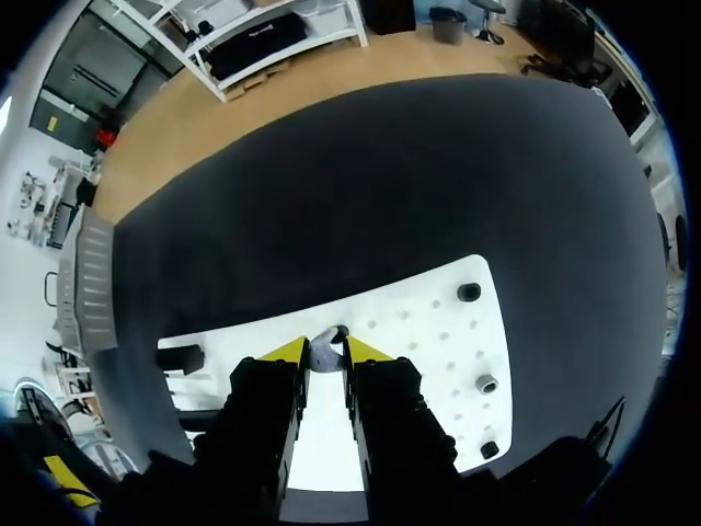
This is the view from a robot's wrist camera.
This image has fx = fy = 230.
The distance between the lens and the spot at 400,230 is 143 millimeters.
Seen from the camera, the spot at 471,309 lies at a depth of 119 millimeters.
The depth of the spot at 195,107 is 1480 millimeters.
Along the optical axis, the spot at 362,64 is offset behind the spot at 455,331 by 977 millimeters.
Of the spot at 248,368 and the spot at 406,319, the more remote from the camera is the spot at 406,319.
